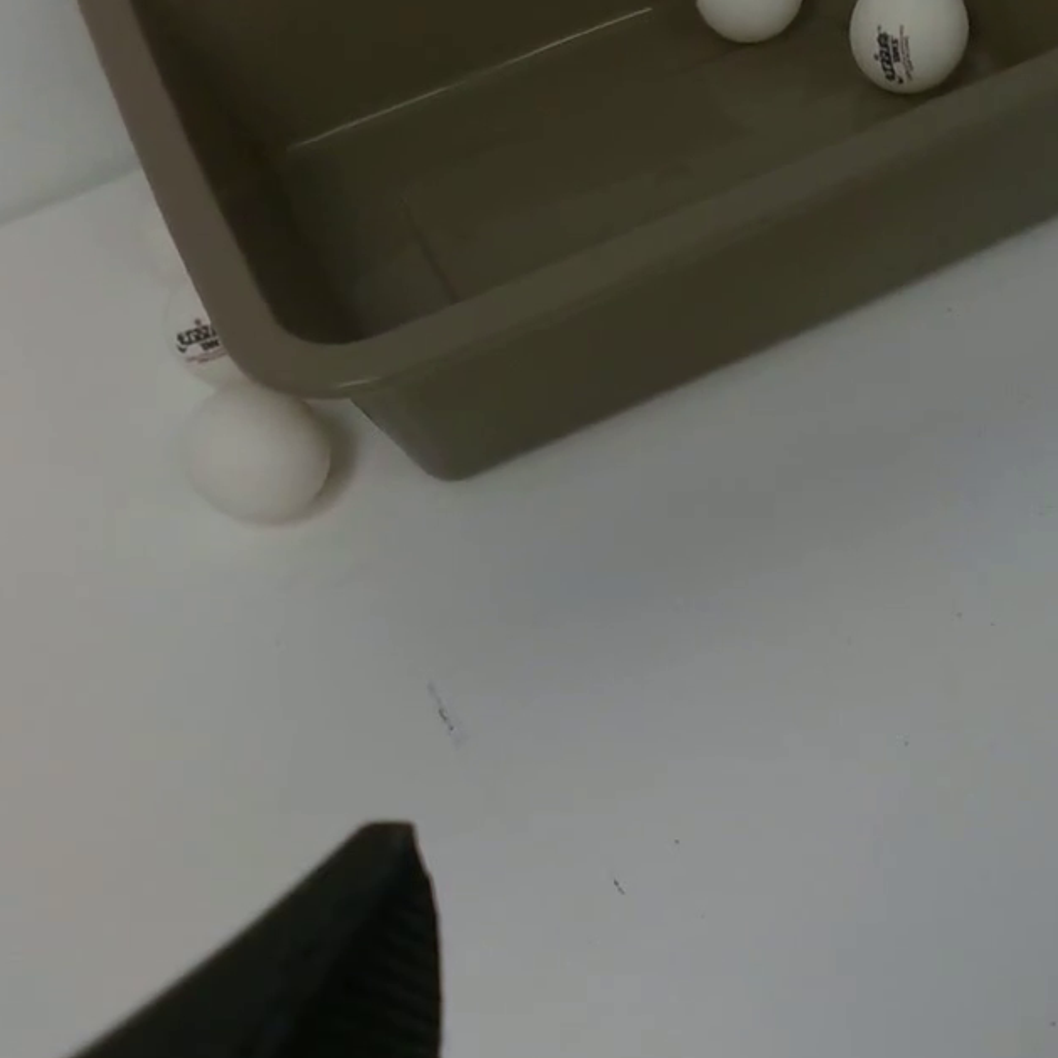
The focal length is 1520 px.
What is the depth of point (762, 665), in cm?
42.7
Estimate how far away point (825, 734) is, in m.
0.415
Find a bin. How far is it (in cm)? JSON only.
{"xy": [749, 298], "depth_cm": 43.9}
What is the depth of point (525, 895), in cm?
39.1
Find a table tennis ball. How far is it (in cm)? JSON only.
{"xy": [256, 451], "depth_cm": 43.9}
